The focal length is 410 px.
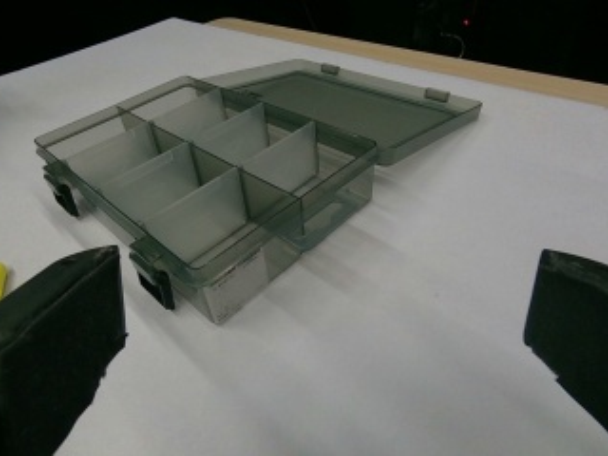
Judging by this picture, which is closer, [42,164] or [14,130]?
[42,164]

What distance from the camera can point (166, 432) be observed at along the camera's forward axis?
161 millimetres

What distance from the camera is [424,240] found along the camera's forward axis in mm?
233

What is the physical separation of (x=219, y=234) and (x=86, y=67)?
420 mm

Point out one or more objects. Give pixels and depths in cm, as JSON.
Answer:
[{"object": "box", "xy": [213, 181], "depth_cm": 22.0}]

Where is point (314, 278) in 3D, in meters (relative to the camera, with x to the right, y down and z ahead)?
(0.005, 0.026, 0.218)

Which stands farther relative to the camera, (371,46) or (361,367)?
(371,46)

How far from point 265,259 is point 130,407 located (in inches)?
3.44

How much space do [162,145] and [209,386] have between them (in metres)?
0.18

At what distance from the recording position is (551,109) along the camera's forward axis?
0.33 meters

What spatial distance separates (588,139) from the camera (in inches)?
11.46

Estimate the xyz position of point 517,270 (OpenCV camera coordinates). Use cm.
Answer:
(10.6, 2.1, 21.1)

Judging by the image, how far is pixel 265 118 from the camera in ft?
0.96

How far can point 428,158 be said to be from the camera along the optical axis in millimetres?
292

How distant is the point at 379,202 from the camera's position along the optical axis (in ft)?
0.86

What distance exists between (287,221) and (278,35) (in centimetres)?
43.8

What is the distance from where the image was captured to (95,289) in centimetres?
7.4

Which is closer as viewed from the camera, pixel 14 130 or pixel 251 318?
pixel 251 318
